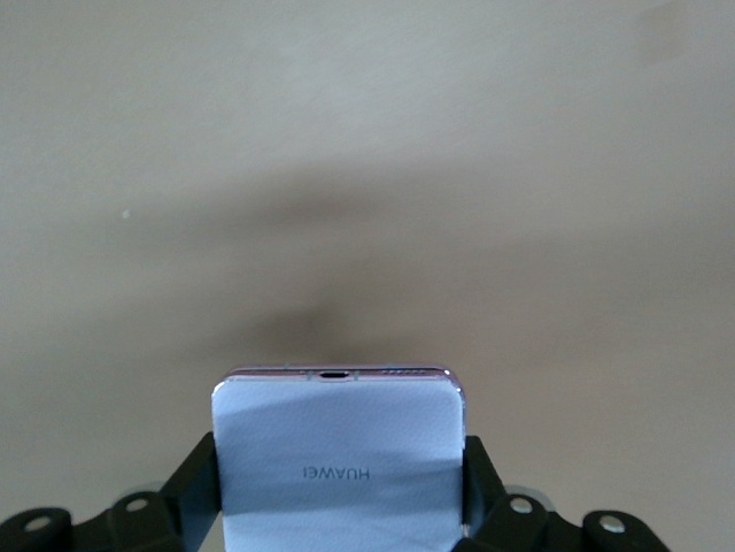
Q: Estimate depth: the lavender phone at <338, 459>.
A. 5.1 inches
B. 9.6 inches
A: A
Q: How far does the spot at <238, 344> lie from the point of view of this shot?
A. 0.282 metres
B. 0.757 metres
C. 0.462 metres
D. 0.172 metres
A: A
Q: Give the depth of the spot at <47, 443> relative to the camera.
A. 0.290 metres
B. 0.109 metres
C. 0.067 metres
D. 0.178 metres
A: A
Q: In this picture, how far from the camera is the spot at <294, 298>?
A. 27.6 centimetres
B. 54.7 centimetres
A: A
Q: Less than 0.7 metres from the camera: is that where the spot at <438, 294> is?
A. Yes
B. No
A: A
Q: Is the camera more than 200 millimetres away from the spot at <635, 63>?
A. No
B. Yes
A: B
